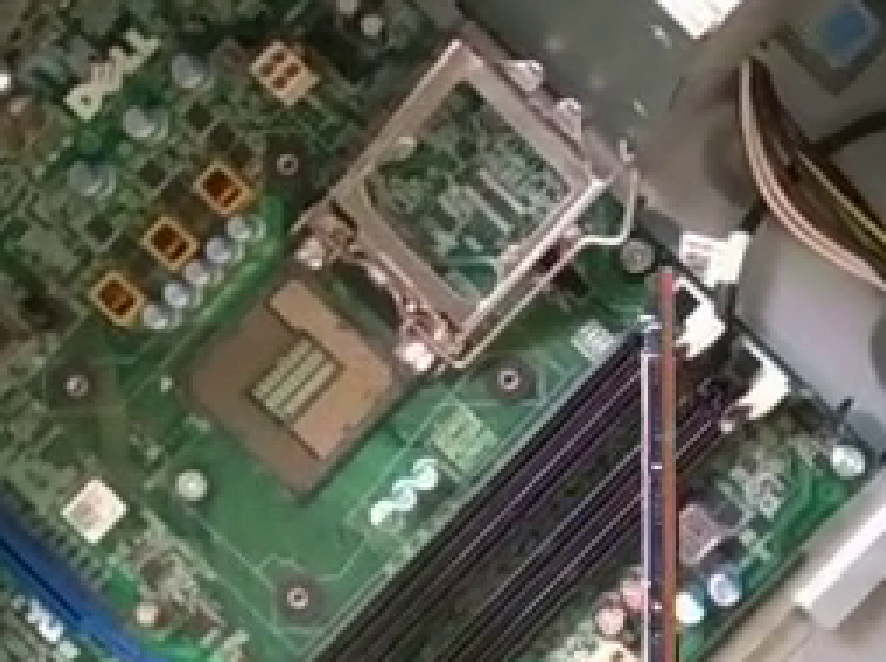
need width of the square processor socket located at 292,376 4.2 cm.
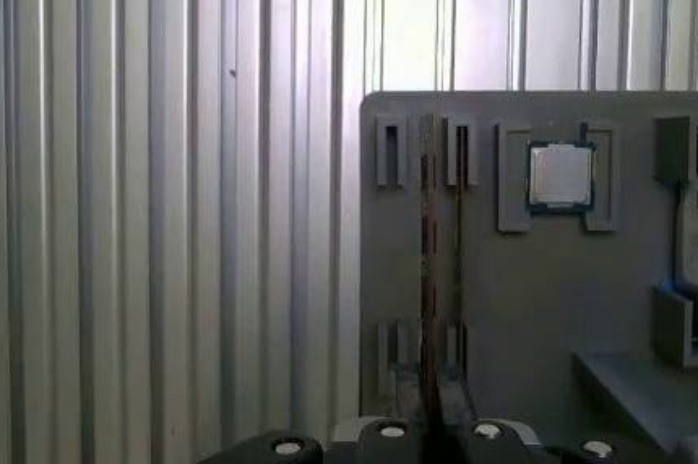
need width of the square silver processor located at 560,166 3.4 cm.
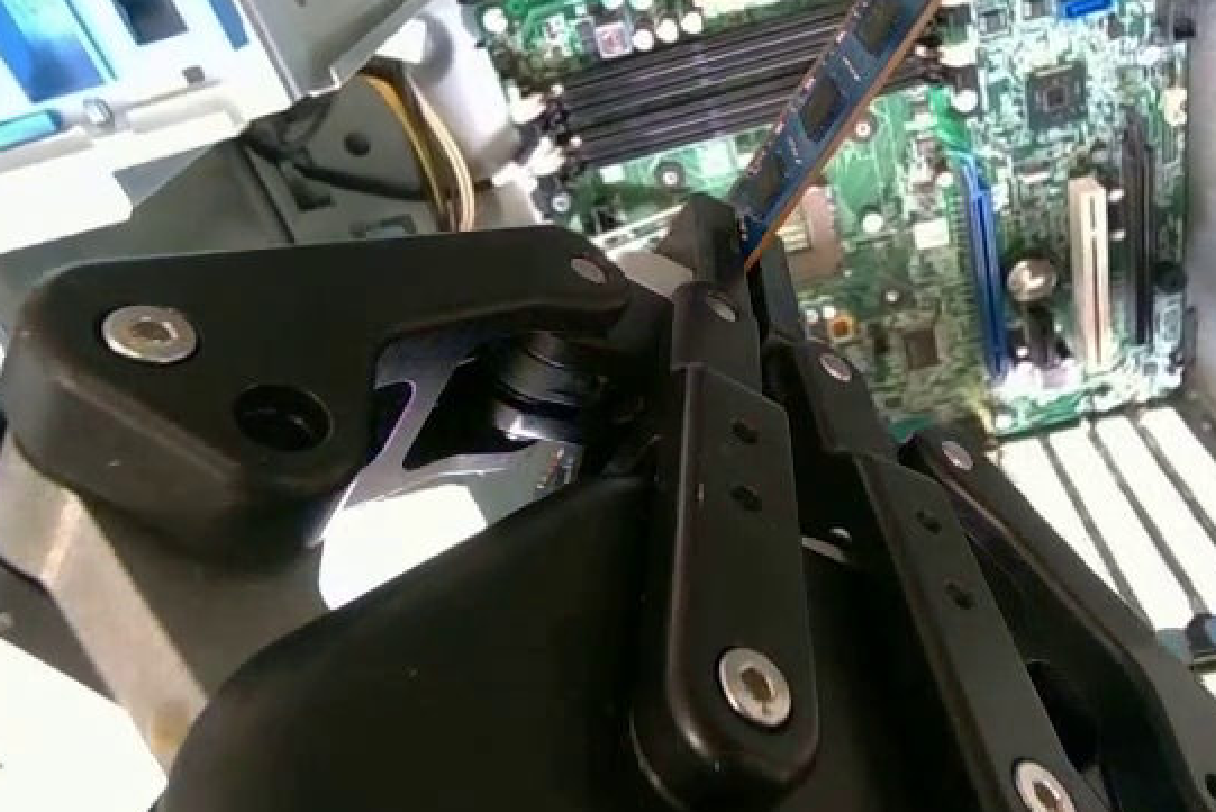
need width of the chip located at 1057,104 2.2 cm.
